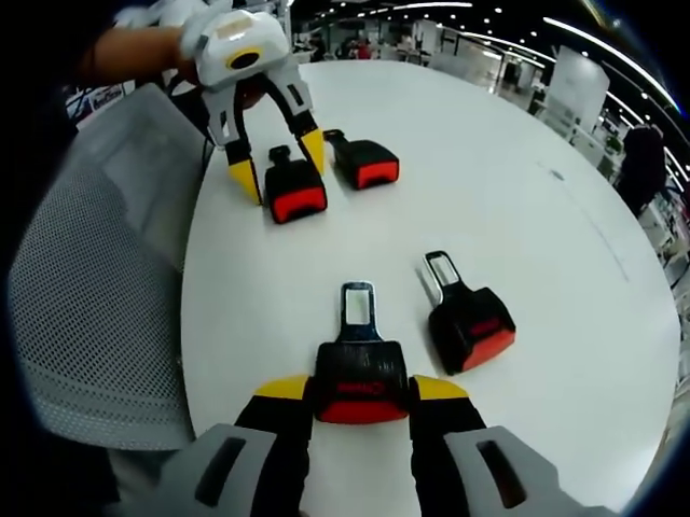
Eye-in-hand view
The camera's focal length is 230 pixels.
Q1. Estimate how far from the lens the spot at pixel (x=432, y=239) is.
(A) 0.196 meters (B) 0.352 meters (C) 0.630 meters
A1. (A) 0.196 meters

Q2. please estimate depth for the spot at pixel (x=289, y=144)
(A) 0.295 meters (B) 0.177 meters
A2. (A) 0.295 meters

Q3. Find the real distance, not the image one, between the spot at pixel (x=230, y=304) and the spot at pixel (x=289, y=144).
(A) 0.249 meters (B) 0.128 meters (C) 0.066 meters
A3. (A) 0.249 meters

Q4. Give me the range from the camera to the spot at pixel (x=293, y=311).
(A) 0.096 meters (B) 0.159 meters (C) 0.057 meters (D) 0.265 meters
A4. (B) 0.159 meters

